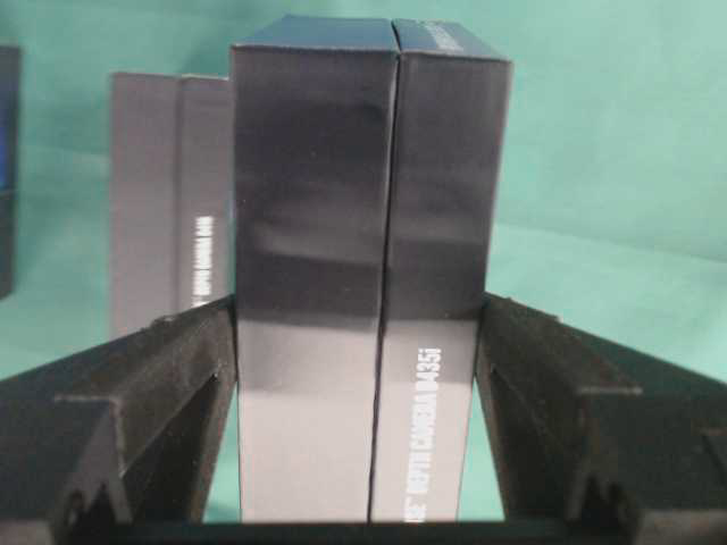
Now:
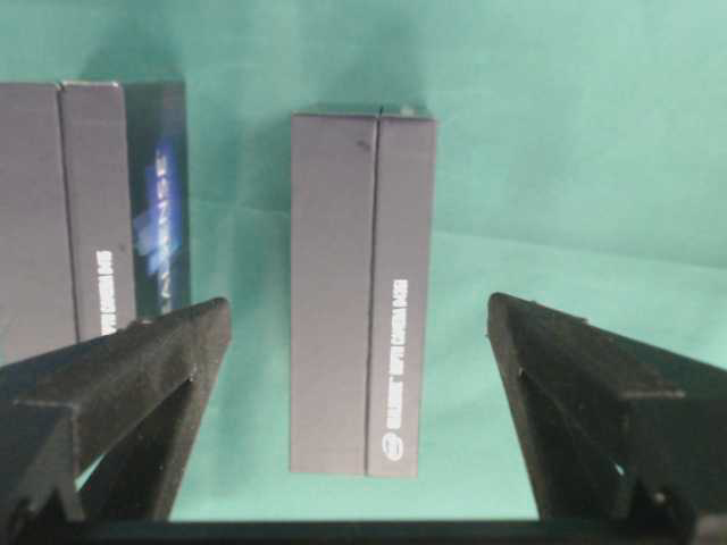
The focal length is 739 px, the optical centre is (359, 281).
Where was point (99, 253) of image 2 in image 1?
[199, 220]
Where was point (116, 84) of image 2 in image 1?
[223, 77]
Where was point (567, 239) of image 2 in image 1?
[587, 232]
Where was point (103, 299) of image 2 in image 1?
[200, 258]
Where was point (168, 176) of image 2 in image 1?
hidden
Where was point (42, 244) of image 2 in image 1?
[152, 210]
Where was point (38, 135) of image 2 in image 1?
[157, 118]
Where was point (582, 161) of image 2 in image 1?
[602, 166]
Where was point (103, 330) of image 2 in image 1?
[198, 285]
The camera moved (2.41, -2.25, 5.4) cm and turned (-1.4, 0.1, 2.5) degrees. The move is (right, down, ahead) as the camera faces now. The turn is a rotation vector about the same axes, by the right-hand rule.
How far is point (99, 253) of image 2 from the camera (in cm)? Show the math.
Match in image 1: (199, 220)
Lens distortion: small
Corrected for the turn = (199, 220) rotated by (1.4, -0.1, -2.5) degrees = (194, 209)
Parallax in x = 194 - 99 = 95 px
Pixels from centre = 194 - 359 = -165 px
Depth = (focal length × move right - pixels from centre × move ahead) / parallax = (739 × 2.41 - (-165) × 5.4) / 95 = (1780.99 - (-891)) / 95 = 2671.99 / 95 = 28.1 cm
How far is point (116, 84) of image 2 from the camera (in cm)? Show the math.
Match in image 1: (223, 77)
Lens distortion: small
Corrected for the turn = (223, 77) rotated by (1.4, -0.1, -2.5) degrees = (211, 64)
Parallax in x = 211 - 116 = 95 px
Pixels from centre = 211 - 359 = -148 px
Depth = (focal length × move right - pixels from centre × move ahead) / parallax = (739 × 2.41 - (-148) × 5.4) / 95 = (1780.99 - (-799.2)) / 95 = 2580.19 / 95 = 27.2 cm
